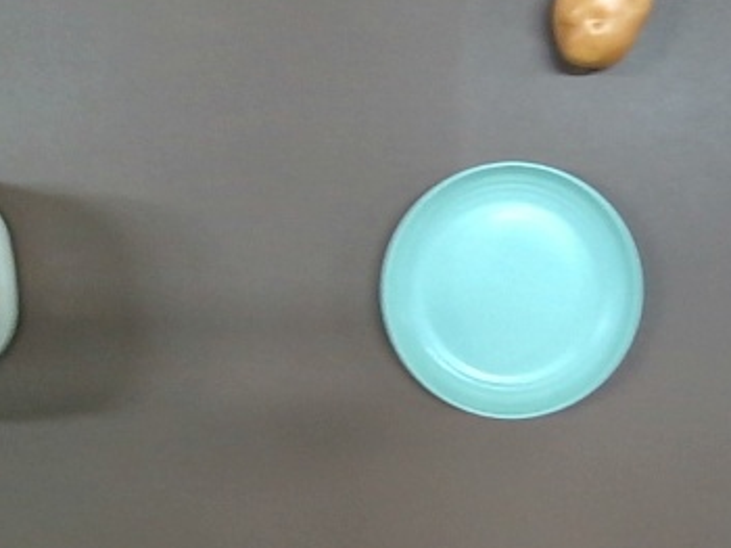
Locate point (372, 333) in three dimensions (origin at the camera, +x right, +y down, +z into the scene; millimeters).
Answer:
(7, 48, 648)

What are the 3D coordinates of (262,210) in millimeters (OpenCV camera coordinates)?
(-79, -50, 649)

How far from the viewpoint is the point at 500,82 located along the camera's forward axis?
613 millimetres

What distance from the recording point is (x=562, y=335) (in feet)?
2.031

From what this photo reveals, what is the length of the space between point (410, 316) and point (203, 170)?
0.650 ft

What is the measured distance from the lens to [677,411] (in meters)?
0.622

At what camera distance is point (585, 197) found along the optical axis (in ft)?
1.947

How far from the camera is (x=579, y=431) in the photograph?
63.5 centimetres

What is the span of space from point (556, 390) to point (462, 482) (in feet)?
0.365

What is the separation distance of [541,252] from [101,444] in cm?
39.1

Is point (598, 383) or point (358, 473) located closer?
point (598, 383)

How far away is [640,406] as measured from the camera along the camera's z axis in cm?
62.6

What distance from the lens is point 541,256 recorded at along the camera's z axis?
0.614 metres

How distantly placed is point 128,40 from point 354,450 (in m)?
0.366

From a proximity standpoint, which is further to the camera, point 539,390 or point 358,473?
point 358,473

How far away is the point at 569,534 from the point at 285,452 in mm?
243

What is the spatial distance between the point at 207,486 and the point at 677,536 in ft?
1.278

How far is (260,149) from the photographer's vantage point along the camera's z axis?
644 millimetres

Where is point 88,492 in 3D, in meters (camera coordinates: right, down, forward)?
(-0.225, 0.180, 0.695)

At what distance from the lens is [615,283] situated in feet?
1.978

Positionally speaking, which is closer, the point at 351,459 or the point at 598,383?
the point at 598,383
